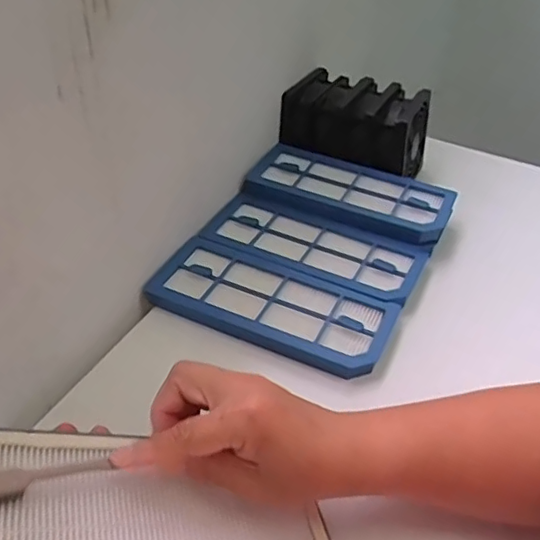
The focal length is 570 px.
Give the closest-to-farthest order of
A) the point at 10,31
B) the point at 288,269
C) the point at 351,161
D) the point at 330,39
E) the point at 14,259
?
the point at 10,31 → the point at 14,259 → the point at 288,269 → the point at 351,161 → the point at 330,39

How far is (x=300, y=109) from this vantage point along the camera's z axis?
2.164ft

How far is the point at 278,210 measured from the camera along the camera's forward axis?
1.992 feet

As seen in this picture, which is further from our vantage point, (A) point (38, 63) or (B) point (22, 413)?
(B) point (22, 413)

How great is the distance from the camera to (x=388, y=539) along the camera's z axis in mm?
347

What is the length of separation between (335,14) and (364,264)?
0.414m

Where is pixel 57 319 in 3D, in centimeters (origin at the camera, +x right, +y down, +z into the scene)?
(-15.0, 3.6, 40.4)

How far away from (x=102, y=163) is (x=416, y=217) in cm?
32.5

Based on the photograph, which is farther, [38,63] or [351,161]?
[351,161]

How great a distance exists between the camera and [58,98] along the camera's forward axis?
34.7cm

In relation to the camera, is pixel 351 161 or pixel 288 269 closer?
pixel 288 269

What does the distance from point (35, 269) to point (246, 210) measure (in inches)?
11.10

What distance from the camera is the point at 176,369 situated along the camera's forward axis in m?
0.312

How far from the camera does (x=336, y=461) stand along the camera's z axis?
0.299 meters

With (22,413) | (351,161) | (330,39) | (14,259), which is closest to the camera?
(14,259)

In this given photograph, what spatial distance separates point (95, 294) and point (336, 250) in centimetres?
24.4

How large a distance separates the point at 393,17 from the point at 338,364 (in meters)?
0.508

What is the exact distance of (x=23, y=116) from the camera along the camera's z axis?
12.87 inches

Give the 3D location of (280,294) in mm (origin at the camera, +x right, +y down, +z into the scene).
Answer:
(9, 24, 514)

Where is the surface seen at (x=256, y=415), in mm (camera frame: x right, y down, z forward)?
(-7, 75, 289)

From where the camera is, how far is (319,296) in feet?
1.683

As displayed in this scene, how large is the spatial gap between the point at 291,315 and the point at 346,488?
0.206m

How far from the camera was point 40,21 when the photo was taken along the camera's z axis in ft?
1.042
